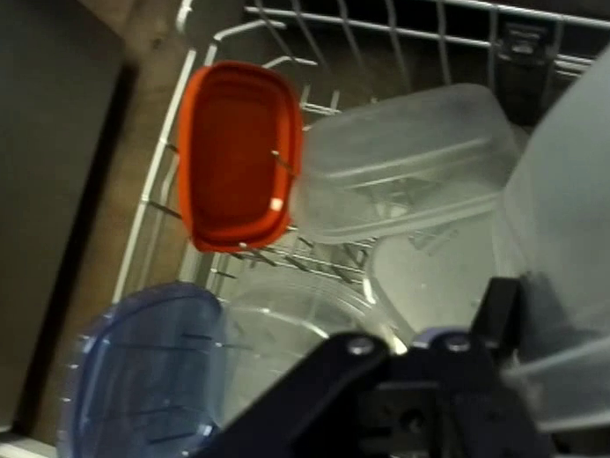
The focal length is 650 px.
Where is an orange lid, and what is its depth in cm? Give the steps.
Position in the image: (238, 113)
Opposite edges: (240, 62), (240, 249)
Span in pixels = 249 - 62 = 187 px
Actual span ≈ 16.3 cm
Depth = focal length * actual span / span in pixels = 650 * 16.3 / 187 = 56.7 cm
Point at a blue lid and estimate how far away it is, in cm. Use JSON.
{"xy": [141, 403], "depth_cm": 53.9}
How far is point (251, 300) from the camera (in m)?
0.565
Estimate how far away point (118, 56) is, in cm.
121.1
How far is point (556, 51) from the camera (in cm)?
49.4
